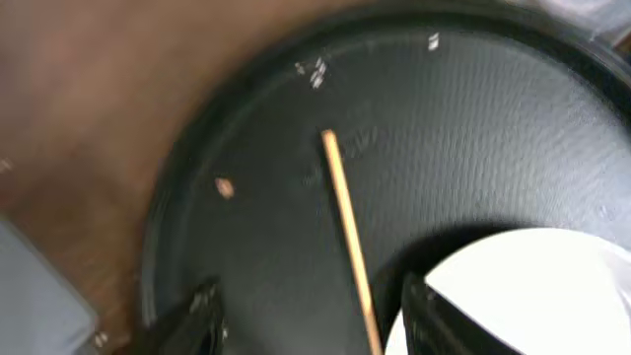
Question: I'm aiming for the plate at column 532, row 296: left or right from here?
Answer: right

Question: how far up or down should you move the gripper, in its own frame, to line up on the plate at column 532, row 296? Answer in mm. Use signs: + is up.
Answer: -93

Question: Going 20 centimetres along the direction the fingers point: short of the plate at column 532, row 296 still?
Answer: No

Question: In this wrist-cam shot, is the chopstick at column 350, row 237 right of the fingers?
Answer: Yes

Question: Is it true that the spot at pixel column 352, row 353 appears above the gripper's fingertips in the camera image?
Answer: No

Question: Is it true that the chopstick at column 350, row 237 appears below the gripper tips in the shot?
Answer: No

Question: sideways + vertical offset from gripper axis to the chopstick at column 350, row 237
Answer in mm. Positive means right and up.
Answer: 23, -57

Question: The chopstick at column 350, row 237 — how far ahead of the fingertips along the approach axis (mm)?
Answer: 103

